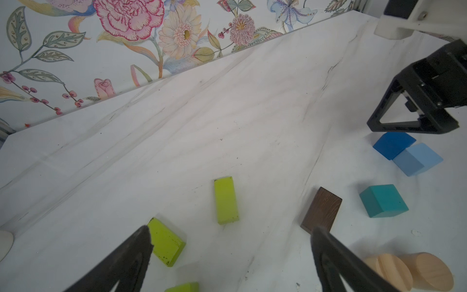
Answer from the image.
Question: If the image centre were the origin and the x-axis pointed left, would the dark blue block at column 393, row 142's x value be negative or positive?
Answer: Negative

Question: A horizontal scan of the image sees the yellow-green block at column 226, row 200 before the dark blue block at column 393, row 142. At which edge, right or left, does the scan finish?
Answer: Right

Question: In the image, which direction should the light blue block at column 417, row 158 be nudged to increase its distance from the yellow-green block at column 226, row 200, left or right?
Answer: Right

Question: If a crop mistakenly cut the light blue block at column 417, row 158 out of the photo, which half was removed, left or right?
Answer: Right

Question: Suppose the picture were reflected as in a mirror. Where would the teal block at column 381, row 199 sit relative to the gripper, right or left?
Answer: Left

